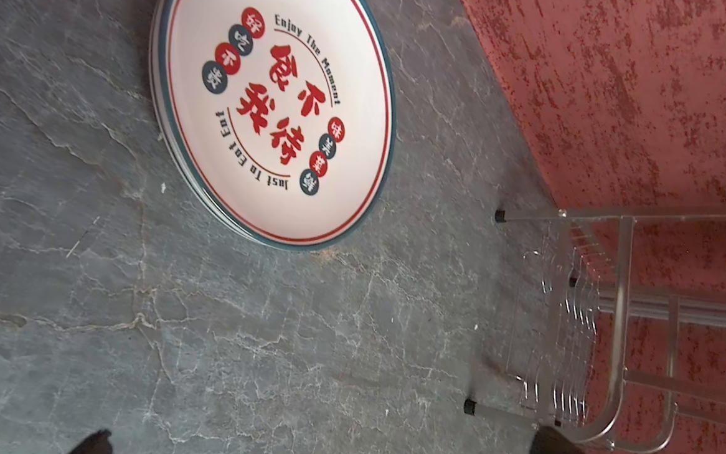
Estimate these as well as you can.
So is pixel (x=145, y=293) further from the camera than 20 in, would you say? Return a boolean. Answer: False
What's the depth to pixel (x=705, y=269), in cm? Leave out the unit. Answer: 79.8
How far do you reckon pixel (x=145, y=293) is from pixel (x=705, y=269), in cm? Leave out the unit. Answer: 91.3
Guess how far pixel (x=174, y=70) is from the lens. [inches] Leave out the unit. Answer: 8.8
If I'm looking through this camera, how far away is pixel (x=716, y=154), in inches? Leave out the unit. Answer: 23.3
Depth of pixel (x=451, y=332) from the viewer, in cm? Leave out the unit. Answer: 49.7
